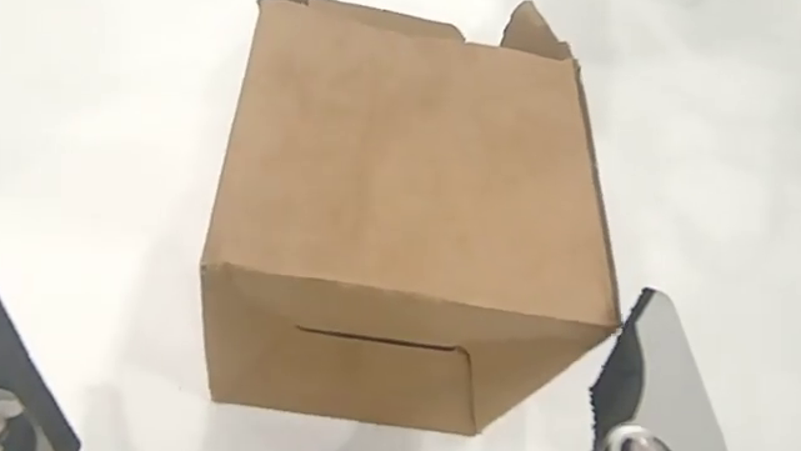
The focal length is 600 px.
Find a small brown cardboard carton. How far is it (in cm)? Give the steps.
Pixel: (407, 255)
Edge pixels: (221, 175), (605, 229)
Apparent size = √((605 − 221)² + (229 − 175)²) = 388 px
Physical size ≈ 8.2 cm
Depth = focal length × physical size / apparent size = 600 × 8.2 / 388 = 12.7 cm
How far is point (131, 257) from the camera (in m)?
0.198
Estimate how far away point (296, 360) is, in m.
0.146
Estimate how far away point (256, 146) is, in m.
0.127
